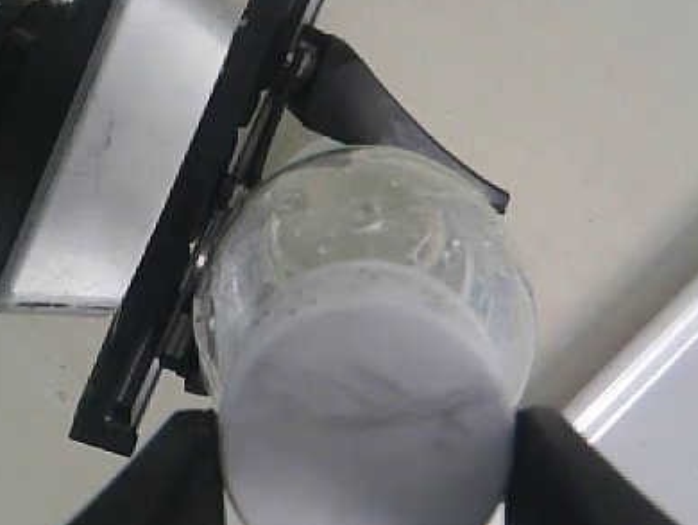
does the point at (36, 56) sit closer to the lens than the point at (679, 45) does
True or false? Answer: True.
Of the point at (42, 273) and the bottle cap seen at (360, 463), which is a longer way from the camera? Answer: point at (42, 273)
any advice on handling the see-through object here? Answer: grip it gently around its sides and keep it upright, in case it's breakable or has something inside.
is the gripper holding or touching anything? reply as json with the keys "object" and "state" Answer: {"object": "clear container with a white lid", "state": "between the fingers, apparently held"}
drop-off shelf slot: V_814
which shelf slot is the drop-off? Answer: the drop-off is shelf slot V_814.
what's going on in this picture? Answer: a clear container with a round white lid sits between two dark gripper fingers, with a long black bar, a silvery panel and a pale surface behind it.
